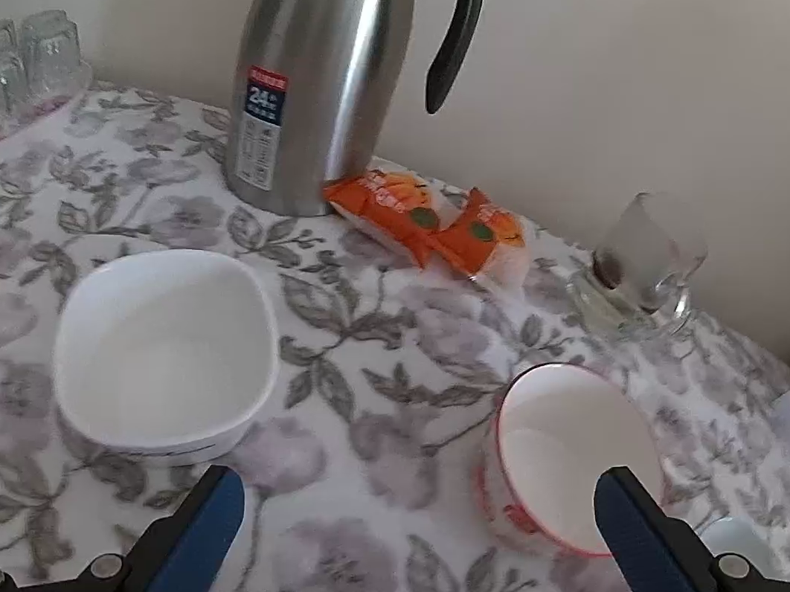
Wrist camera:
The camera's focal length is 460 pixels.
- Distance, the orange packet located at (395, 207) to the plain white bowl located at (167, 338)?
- 191 millimeters
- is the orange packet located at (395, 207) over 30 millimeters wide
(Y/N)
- Y
